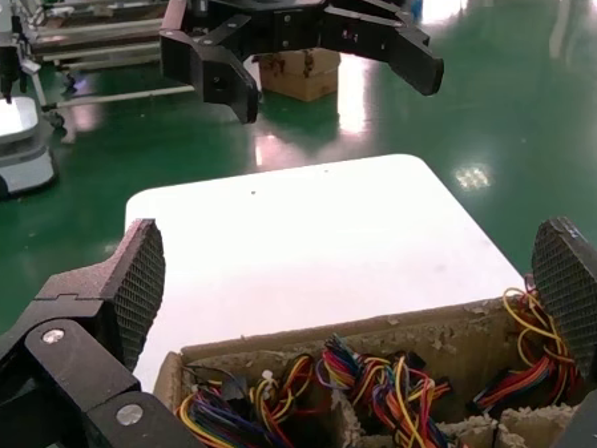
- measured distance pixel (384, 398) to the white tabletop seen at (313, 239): 1.9 feet
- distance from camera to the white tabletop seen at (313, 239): 3.0 feet
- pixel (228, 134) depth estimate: 9.0 feet
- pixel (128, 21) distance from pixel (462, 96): 6.0 feet
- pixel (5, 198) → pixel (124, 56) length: 3.7 feet
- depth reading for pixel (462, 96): 9.7 feet
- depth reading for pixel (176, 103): 10.1 feet
